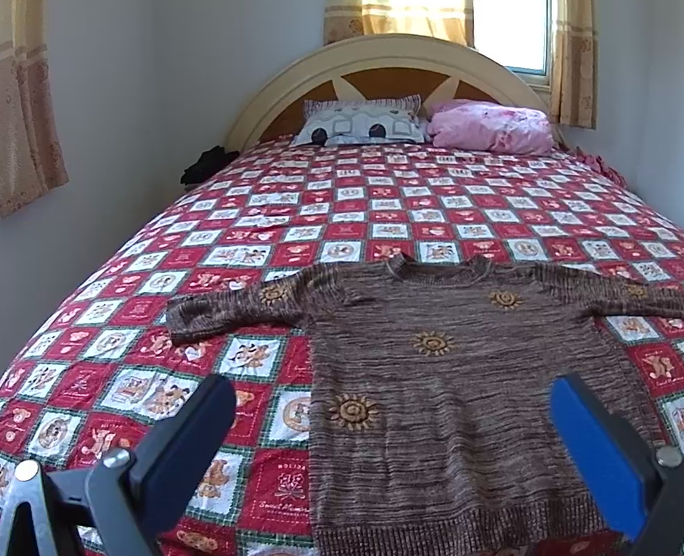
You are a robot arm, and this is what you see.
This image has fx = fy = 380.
Measured from the camera, is pixel x=443, y=108 farther than pixel x=442, y=450? (Y/N)
Y

What's the distance from my viewpoint to pixel x=476, y=505 (mm)? Roughly is fine. Number only.
266

Based on this photo, what's the distance between pixel x=331, y=404 and pixel x=371, y=175 (mm)? Roughly is fine. Number only.
896

How much distance lies between pixel x=244, y=134 and pixel x=559, y=171, point to point (mm)? Roughly is fine. Number only.
1607

